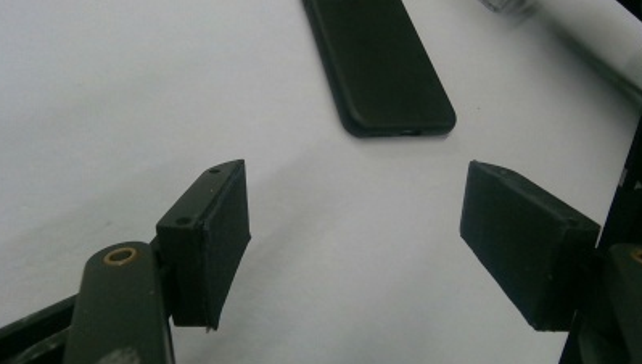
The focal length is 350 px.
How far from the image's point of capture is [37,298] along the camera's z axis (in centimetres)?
11.5

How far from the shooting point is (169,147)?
15.4 centimetres

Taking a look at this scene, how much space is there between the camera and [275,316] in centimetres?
13.8

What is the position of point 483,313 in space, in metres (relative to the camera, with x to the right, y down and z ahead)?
(0.080, 0.065, 0.172)

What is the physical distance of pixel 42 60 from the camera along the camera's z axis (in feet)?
0.498

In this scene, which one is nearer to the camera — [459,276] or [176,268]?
[176,268]

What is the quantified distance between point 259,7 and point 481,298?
8.16 inches

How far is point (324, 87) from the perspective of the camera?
0.201 metres

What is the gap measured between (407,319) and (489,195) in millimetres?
86

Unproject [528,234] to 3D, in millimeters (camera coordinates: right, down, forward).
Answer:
(47, 12, 79)

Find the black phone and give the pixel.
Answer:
[382, 60]

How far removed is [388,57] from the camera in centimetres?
21.8

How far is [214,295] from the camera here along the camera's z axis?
7.6cm

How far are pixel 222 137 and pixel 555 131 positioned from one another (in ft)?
0.811

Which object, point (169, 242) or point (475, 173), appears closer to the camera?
point (169, 242)

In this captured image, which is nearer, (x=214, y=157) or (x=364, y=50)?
(x=214, y=157)

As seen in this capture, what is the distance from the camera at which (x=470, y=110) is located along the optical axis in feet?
0.787

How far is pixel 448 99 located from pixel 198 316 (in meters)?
0.198
